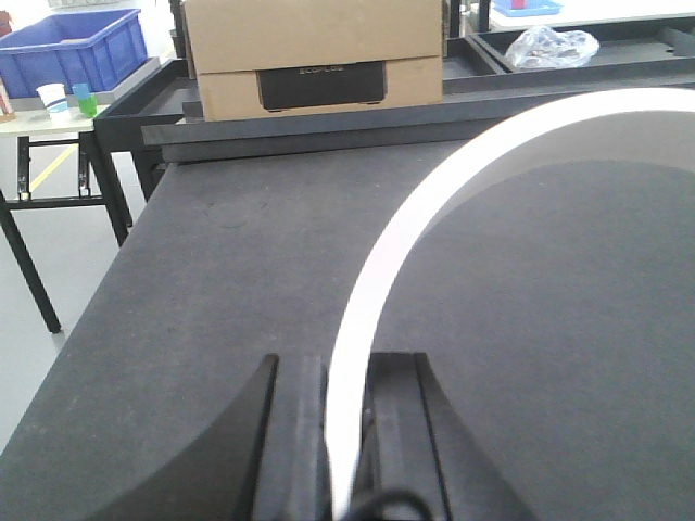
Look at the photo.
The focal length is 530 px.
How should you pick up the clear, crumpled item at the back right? Pinch a loose fold gently
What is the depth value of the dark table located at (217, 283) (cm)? 72
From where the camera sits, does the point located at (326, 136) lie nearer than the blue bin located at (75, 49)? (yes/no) Yes
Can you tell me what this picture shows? A dark grey work surface with a curved white object close to the camera, a cardboard box on a black frame at the back, and a blue bin on a side table to the left.
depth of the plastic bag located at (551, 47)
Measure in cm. 176
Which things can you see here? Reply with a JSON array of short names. ["dark grey work surface", "curved white object", "cardboard box", "blue bin", "clear plastic bag", "white cup", "small green and blue bottle", "side table", "black frame", "floor", "gripper"]
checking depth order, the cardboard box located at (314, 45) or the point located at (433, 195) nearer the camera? point located at (433, 195)
